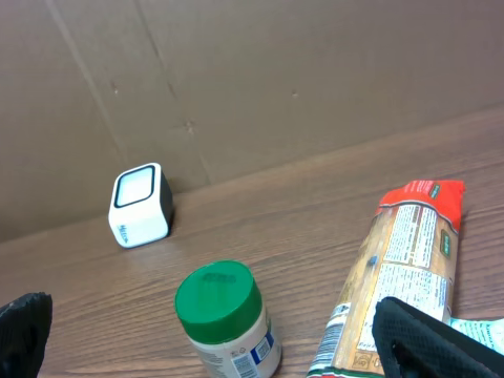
Q: Say the depth of the jar.
1: 35.0 cm
2: 50.7 cm
3: 24.2 cm
A: 3
Q: Check: the packet at x=402, y=268 lies to the left of the end effector?
1: Yes
2: No
A: 2
Q: If the end effector travels 10 cm straight along where it's pointed, does it stop short of the packet at x=402, y=268?
1: No
2: Yes
A: 2
